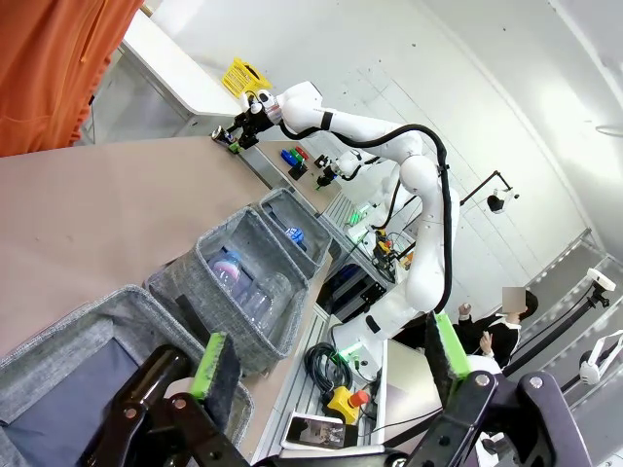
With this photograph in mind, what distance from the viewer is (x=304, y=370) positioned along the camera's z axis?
0.898 metres

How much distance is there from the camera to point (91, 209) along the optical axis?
1.655 feet

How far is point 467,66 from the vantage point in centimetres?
287.2

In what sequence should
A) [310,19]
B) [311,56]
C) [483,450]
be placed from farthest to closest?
[311,56] > [310,19] > [483,450]

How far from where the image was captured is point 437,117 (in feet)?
10.311

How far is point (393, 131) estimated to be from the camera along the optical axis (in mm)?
918

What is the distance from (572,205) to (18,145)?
4192 millimetres

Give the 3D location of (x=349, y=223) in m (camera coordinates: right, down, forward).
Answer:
(0.252, -0.107, 2.361)

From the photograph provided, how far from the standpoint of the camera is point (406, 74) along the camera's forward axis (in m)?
3.067

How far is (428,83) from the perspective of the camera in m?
3.046

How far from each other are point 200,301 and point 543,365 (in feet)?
10.089

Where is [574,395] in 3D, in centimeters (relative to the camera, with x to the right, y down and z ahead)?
(210.5, 125.5, 206.6)

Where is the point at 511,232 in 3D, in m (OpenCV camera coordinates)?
(2.088, -0.075, 3.301)

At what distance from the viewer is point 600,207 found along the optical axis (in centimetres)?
260.2

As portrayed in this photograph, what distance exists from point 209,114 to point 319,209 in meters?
0.950

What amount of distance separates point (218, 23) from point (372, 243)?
6.320 feet

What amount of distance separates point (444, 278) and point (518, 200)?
292.8 cm

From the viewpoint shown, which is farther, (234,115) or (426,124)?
(426,124)

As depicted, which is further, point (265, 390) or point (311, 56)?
point (311, 56)

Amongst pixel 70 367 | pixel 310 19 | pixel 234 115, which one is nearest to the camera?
pixel 70 367

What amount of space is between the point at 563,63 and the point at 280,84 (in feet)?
8.502

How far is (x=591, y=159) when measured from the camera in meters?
2.241

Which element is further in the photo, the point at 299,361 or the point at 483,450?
the point at 483,450
